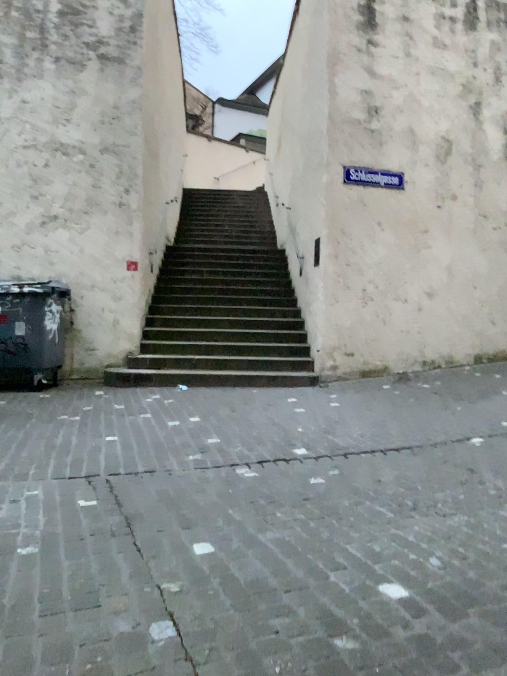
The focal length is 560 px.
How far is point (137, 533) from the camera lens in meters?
2.67

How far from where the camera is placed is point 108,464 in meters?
3.95

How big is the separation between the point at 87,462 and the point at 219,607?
2284 mm

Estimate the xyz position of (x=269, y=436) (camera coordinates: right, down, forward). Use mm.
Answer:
(149, 927, 4961)

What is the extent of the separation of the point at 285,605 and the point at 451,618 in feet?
1.89

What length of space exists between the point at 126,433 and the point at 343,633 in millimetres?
3369

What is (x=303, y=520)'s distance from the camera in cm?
291

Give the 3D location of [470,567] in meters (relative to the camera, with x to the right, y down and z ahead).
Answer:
(0.91, 0.99, 2.34)

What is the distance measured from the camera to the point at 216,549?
2.49m

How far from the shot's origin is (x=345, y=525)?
283 centimetres

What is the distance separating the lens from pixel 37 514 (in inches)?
115

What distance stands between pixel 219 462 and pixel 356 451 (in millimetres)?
1135

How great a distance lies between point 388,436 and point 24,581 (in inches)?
137

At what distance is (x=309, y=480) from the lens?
3688mm

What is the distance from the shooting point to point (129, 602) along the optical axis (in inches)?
78.7

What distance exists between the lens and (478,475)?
3748mm

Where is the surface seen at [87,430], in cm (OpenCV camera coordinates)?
(-145, 88, 493)
